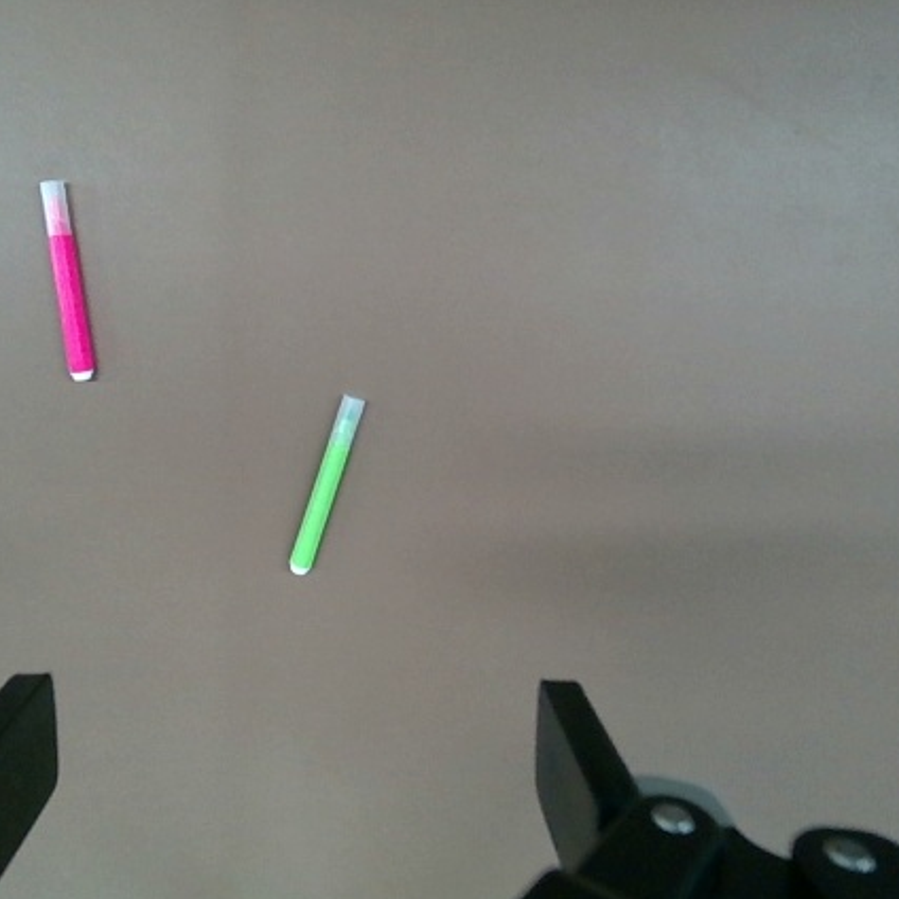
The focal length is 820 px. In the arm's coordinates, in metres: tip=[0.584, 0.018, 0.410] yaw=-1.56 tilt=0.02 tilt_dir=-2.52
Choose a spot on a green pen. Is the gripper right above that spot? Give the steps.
Green pen: at (350, 408)
Going straight down, the gripper lands at: (332, 410)
Error right in the picture ≈ 0.013 m
Error up in the picture ≈ 0.002 m
Picture right, in the arm's axes = (cos(yaw), sin(yaw)) = (cos(-1.56), sin(-1.56)) = (0.011, -1.000)
Picture up, in the arm's axes = (-sin(yaw), cos(yaw)) = (1.000, 0.011)
Move = error right × picture right + error up × picture up = 0.013 × (0.011, -1.000) + 0.002 × (1.000, 0.011) = (0.002, -0.013) m
New position = tip + move = (0.584, 0.018) + (0.002, -0.013) = (0.586, 0.005) m
Distance to move = √(0.002² + (-0.013)²) = 0.013 m
Lined up (within 0.02 m)? 0.013 < 0.02, so yes
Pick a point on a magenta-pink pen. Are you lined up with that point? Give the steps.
Magenta-pink pen: at (79, 346)
Going straight down, the gripper lands at: (332, 410)
Error right in the picture ≈ -0.170 m
Error up in the picture ≈ 0.048 m
Picture right, in the arm's axes = (cos(yaw), sin(yaw)) = (cos(-1.56), sin(-1.56)) = (0.011, -1.000)
Picture up, in the arm's axes = (-sin(yaw), cos(yaw)) = (1.000, 0.011)
Move = error right × picture right + error up × picture up = -0.170 × (0.011, -1.000) + 0.048 × (1.000, 0.011) = (0.046, 0.171) m
New position = tip + move = (0.584, 0.018) + (0.046, 0.171) = (0.630, 0.189) m
Distance to move = √(0.046² + 0.171²) = 0.177 m
Lined up (within 0.02 m)? 0.177 ≥ 0.02, so no
